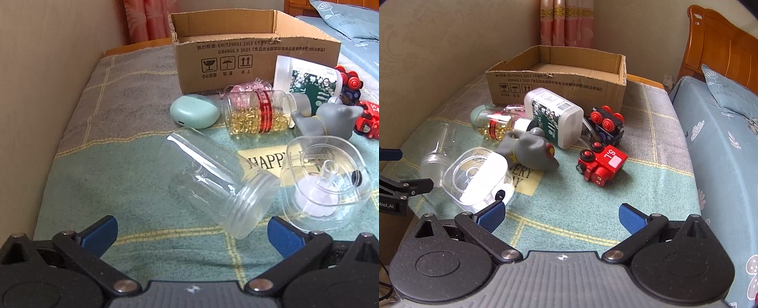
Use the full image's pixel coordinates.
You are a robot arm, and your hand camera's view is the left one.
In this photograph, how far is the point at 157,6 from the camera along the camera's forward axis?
679 millimetres

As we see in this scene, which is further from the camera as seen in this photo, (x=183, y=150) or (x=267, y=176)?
(x=183, y=150)

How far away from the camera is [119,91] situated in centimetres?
33.8

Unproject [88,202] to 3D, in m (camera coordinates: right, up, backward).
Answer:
(-0.097, -0.046, -0.204)

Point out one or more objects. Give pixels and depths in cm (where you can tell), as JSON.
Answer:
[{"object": "clear jar", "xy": [217, 184]}, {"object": "capsule bottle", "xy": [260, 110], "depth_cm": 21.9}, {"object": "beige wall", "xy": [10, 79], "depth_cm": 17.9}, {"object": "mint case", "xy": [193, 110], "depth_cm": 25.6}, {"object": "open cardboard box", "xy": [254, 48], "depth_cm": 26.8}, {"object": "clear square container", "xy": [325, 184]}]

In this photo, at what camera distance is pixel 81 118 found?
0.308 m

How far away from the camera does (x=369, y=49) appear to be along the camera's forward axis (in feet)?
2.513

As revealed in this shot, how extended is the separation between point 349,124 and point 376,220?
9.8 cm

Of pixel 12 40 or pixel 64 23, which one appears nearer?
pixel 12 40

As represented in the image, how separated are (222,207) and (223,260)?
4.0 cm

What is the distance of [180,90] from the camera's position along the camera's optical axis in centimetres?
31.9

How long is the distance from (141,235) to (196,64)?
21.1cm

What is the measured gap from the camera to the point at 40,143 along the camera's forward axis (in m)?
0.234

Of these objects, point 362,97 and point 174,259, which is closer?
point 174,259

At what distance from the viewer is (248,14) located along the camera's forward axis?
44.6cm

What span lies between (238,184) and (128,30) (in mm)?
886

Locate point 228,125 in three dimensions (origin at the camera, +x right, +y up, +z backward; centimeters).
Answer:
(4.1, 3.0, -23.6)

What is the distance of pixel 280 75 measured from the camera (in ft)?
0.796
